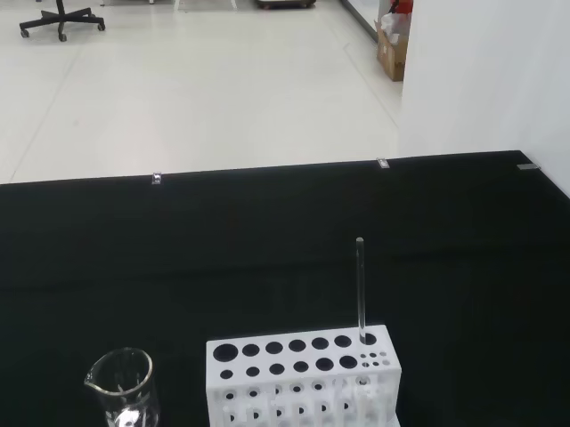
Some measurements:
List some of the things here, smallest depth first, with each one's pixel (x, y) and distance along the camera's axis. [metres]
- glass stirring rod: [360, 244], 0.587 m
- glass beaker: [122, 380], 0.661 m
- cardboard box: [392, 58], 3.375 m
- black office chair: [85, 15], 4.286 m

